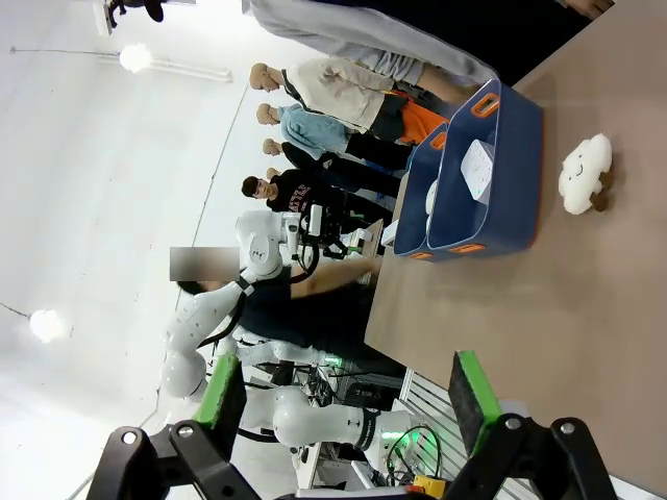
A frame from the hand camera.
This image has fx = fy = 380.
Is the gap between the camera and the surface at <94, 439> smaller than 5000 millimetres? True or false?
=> true
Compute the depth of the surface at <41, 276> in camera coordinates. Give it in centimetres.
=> 363.5 centimetres
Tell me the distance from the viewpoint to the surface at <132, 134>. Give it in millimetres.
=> 4106 millimetres
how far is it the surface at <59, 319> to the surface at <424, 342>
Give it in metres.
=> 4.655 metres
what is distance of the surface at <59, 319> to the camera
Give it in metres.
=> 3.719 metres
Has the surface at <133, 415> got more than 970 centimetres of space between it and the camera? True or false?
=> false
